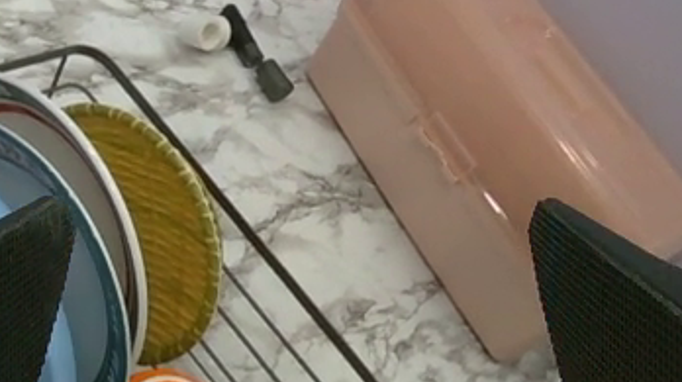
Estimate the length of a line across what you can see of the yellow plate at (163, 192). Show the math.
Real size ≈ 15.1 cm
Edges: (125, 112), (193, 345)
Size in the image = sqrt((193 - 125)^2 + (345 - 112)^2) = 243 px
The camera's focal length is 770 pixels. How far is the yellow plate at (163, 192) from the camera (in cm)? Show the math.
Depth = focal length * real size / size in the image = 770 * 15.1 / 243 = 47.8 cm
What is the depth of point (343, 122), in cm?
87.4
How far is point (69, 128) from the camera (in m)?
0.377
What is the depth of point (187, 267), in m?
0.478
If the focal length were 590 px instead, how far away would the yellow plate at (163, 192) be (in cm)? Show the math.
Depth = focal length * real size / size in the image = 590 * 15.1 / 243 = 36.7 cm
